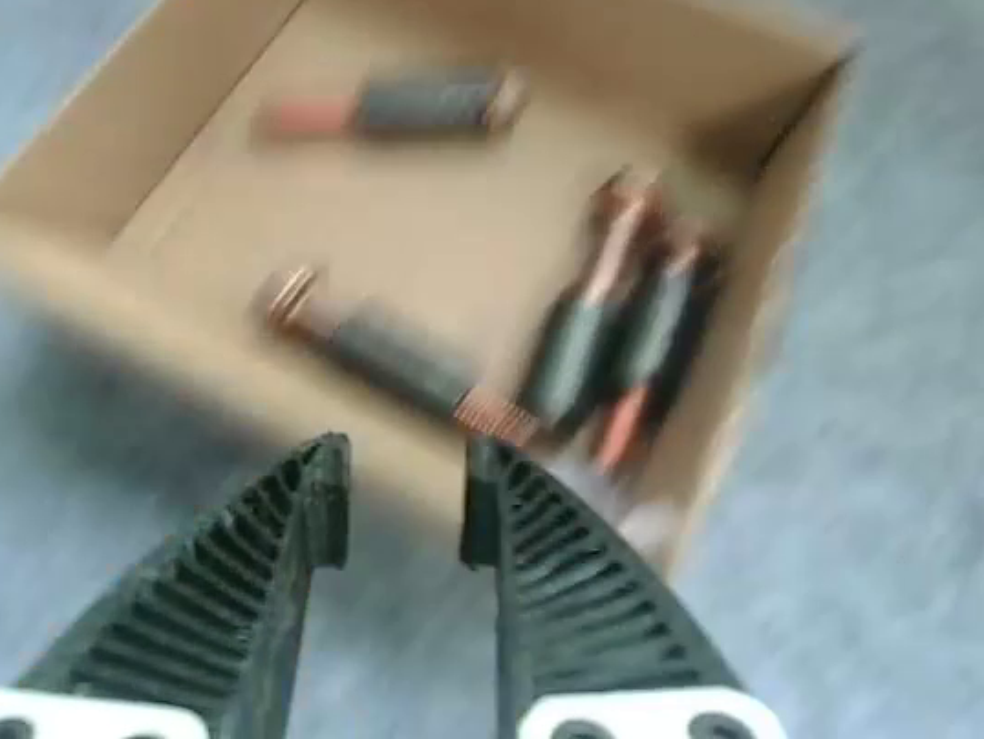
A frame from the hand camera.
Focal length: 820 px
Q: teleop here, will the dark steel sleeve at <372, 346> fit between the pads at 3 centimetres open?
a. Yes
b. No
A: a
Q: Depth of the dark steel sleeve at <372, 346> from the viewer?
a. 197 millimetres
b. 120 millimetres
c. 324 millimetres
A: a
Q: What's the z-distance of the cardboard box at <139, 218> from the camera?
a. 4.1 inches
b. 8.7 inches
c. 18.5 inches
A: b
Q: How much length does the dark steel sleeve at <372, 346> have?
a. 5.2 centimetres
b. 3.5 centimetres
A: b
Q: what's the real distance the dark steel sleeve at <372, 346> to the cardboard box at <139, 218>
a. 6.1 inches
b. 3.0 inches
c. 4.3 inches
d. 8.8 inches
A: b
